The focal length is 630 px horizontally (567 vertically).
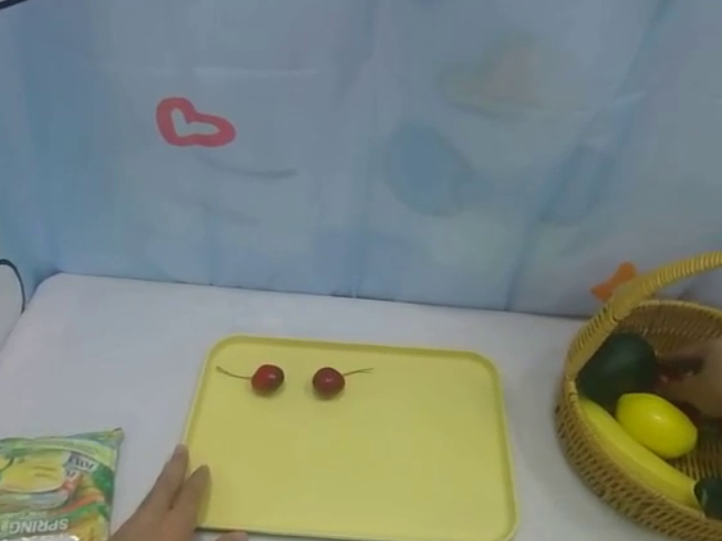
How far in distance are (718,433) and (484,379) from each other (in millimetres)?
241

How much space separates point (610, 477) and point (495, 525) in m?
0.109

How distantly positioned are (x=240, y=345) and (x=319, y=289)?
0.407ft

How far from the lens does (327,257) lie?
698 mm

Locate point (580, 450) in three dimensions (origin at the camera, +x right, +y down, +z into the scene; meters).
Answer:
(0.198, 0.180, 0.575)

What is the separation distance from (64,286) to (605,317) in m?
0.586

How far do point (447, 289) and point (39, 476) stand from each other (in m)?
0.455

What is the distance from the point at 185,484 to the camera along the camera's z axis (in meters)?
0.531

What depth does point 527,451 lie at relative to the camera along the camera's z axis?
61.3cm

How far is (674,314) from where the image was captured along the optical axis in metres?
0.667

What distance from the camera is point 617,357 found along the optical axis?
2.054 feet

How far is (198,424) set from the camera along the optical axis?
0.607 metres

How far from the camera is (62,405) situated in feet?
2.019

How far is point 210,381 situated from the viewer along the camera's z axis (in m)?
0.644

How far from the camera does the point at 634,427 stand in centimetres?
58.6

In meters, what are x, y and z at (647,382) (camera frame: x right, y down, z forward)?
(0.287, 0.124, 0.639)

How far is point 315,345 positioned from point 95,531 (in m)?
0.280

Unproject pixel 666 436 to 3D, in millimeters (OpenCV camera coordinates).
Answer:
(277, 167, 579)
